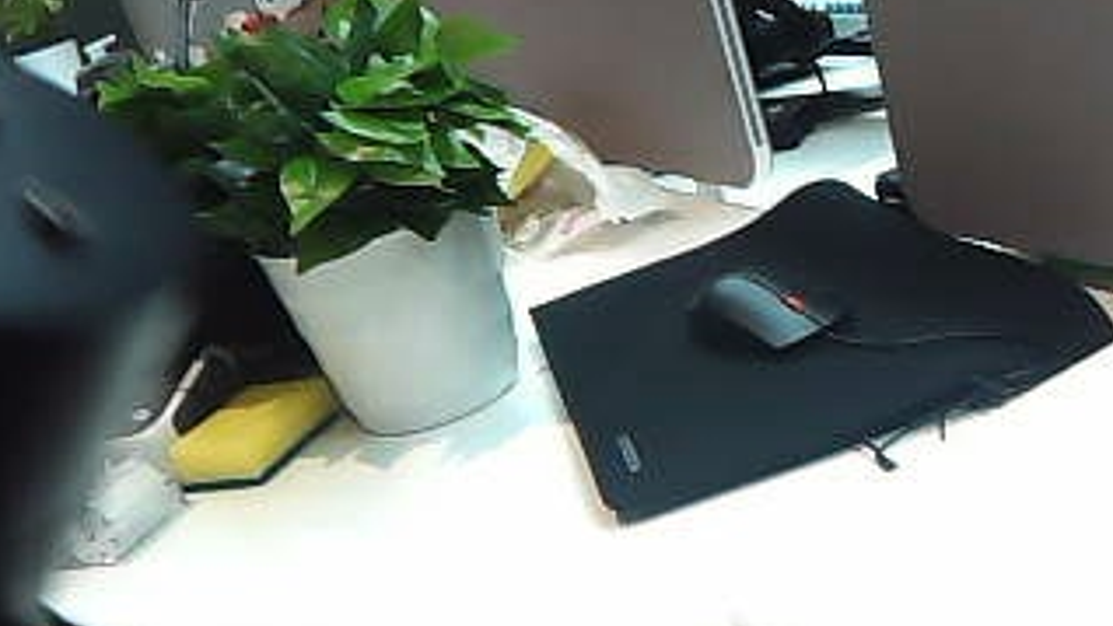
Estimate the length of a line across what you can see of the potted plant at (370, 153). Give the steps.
Physical span ≈ 23.5 cm
Edges: (263, 22), (513, 328)
Span in the image = √((513 - 263)² + (328 - 22)²) = 395 px
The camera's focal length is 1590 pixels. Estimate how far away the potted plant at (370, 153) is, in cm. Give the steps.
Depth = focal length · physical span / span in the image = 1590 · 23.5 / 395 = 94.6 cm
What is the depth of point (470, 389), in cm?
101.2
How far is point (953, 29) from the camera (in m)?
0.903
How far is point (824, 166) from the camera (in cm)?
128.5
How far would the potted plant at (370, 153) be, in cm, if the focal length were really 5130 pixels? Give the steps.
Depth = focal length · physical span / span in the image = 5130 · 23.5 / 395 = 305.2 cm
